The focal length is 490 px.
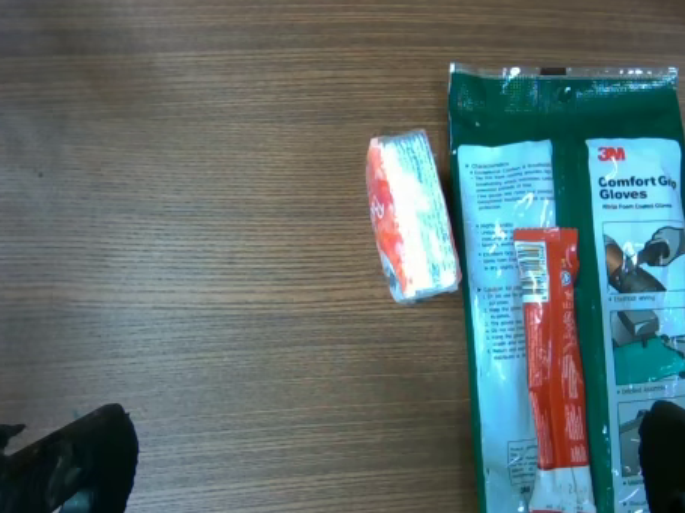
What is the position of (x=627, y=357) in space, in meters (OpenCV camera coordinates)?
(0.148, 0.052, 0.239)

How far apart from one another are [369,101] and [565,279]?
0.463ft

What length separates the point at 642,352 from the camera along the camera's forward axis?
24.0 centimetres

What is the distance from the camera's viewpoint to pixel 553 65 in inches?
10.72

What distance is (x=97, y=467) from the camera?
0.084 meters

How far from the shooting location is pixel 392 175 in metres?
0.212

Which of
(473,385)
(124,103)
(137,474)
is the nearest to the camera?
(137,474)

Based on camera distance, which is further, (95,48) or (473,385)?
(95,48)

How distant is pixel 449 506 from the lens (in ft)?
0.814

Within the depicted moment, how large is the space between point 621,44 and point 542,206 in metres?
0.119

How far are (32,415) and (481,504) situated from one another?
225mm

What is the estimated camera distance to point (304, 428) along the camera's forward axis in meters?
0.251

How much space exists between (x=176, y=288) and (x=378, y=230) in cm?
10.9

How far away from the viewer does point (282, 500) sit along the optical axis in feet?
0.813

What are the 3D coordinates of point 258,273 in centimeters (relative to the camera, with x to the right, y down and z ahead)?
(-4.3, 0.9, 25.9)

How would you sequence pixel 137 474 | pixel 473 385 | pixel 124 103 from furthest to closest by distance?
1. pixel 124 103
2. pixel 473 385
3. pixel 137 474

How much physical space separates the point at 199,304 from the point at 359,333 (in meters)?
0.083

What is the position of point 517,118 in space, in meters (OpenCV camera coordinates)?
(0.096, -0.076, 0.260)

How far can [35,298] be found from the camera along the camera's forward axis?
0.257 metres

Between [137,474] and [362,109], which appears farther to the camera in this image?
[362,109]

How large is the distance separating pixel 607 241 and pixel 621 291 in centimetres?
2.7

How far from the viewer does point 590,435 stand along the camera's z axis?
0.232 meters
